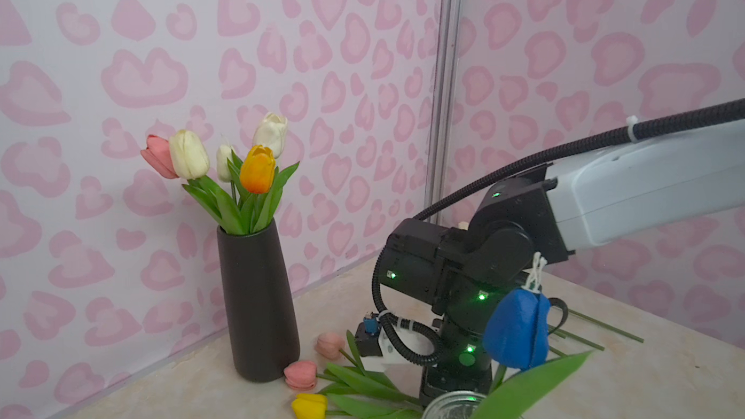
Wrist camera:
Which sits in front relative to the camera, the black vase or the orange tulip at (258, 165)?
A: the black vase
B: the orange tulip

B: the orange tulip

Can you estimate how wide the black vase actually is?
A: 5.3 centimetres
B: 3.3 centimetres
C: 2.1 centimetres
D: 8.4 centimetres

D: 8.4 centimetres

